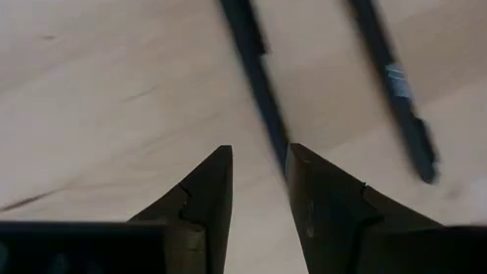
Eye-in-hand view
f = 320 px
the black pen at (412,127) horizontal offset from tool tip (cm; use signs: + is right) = 8.6
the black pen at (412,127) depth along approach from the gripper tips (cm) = 4.9
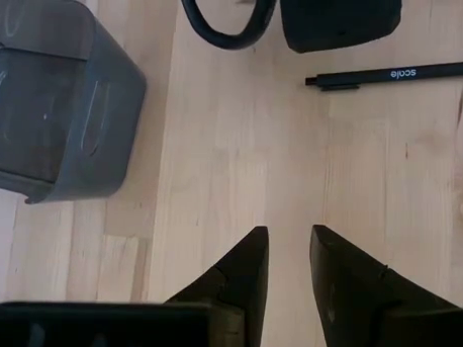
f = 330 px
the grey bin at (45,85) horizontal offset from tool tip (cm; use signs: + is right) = -21.6
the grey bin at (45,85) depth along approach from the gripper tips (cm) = 23.0
